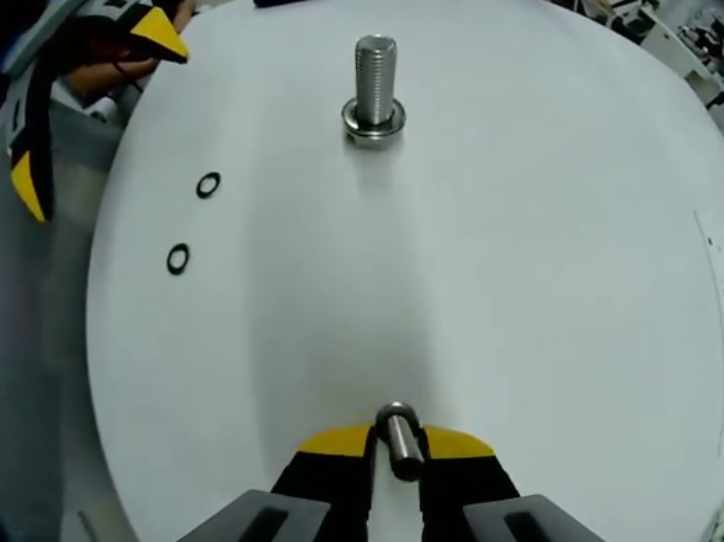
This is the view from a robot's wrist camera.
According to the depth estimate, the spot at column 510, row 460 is 11.2 cm from the camera.
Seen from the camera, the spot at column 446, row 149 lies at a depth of 16.1 cm.
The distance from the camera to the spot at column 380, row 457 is 11.7 cm.
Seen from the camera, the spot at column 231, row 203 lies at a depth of 15.7 cm.
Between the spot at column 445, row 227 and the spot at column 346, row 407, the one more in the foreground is the spot at column 346, row 407.
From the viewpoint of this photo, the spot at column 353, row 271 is 14.2 cm away.
